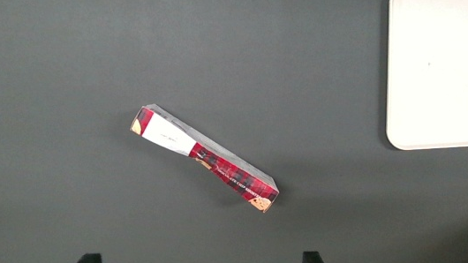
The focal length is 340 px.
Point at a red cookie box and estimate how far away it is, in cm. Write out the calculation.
Pixel: (204, 160)
Opposite edges: (137, 113), (275, 199)
Size in the image = √((275 - 137)² + (199 - 113)²) = 163 px
Real size ≈ 23.8 cm
Depth = focal length × real size / size in the image = 340 × 23.8 / 163 = 49.6 cm
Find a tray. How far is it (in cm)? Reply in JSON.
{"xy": [443, 60], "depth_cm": 53.9}
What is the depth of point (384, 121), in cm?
56.4
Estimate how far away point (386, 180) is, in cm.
58.4
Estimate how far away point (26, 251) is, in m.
0.635
